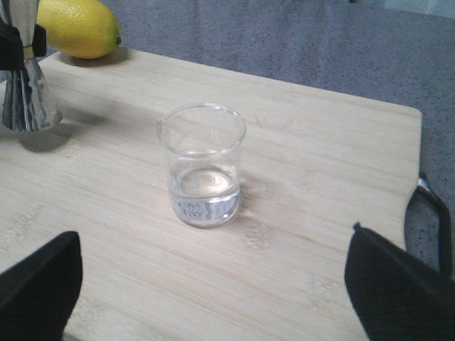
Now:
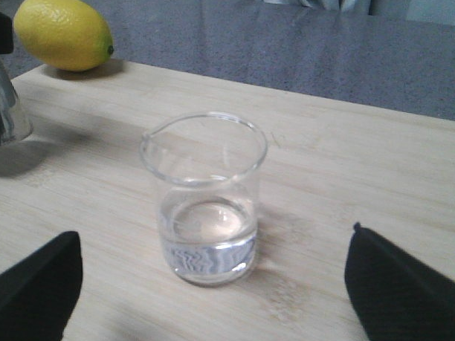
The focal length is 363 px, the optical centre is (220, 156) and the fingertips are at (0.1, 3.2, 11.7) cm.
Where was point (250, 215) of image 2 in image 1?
[234, 178]
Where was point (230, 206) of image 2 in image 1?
[220, 172]
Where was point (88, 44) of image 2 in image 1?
[99, 36]
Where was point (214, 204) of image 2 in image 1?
[208, 170]
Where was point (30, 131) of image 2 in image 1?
[60, 118]
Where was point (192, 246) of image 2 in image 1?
[193, 199]
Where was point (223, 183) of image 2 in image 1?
[215, 155]
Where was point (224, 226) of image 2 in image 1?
[216, 186]
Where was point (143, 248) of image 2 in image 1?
[156, 203]
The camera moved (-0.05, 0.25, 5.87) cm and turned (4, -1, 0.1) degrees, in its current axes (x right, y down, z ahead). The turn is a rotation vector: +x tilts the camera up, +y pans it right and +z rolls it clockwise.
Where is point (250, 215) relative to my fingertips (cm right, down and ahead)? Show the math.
Match in image 1: (234, 178)
Lens distortion: small
With the camera's turn undone = (234, 178) rotated by (-4, 1, -0.1) degrees = (241, 204)
Disparity in y = 204 − 215 = -11 px
Pixels from centre = 204 − 156 = 48 px
Depth = (focal length × move down − pixels from centre × move ahead) ÷ disparity = (363 × 0.25 − 48 × 5.87) ÷ (-11) = (90.75 − 281.76) ÷ (-11) = -191.01 ÷ (-11) = 17.4 cm
Right of the camera = (x − centre x) × depth ÷ focal length = (250 − 220) × 17.4 ÷ 363 = 1.4 cm
Down from the camera = (y − centre y) × depth ÷ focal length = (215 − 156) × 17.4 ÷ 363 = 2.8 cm
From the fingertips = (right, down, depth) − fingertips = (1.4, 2.8, 17.4) − (0.1, 3.2, 11.7) = (1.3, -0.4, 5.7) cm
Is that point where the fingertips would close? no
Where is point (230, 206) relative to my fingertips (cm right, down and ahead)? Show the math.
Match in image 1: (220, 172)
Lens distortion: small
With the camera's turn undone = (220, 172) rotated by (-4, 1, -0.1) degrees = (226, 198)
Disparity in y = 198 − 206 = -8 px, too small to triangulate
Estimated depth ≈ 17.7 cm
Right of the camera = (x − centre x) × depth ÷ focal length = (230 − 220) × 17.7 ÷ 363 = 0.5 cm
Down from the camera = (y − centre y) × depth ÷ focal length = (206 − 156) × 17.7 ÷ 363 = 2.4 cm
From the fingertips = (right, down, depth) − fingertips = (0.5, 2.4, 17.7) − (0.1, 3.2, 11.7) = (0.4, -0.8, 6.0) cm
Is that point where the fingertips would close? no
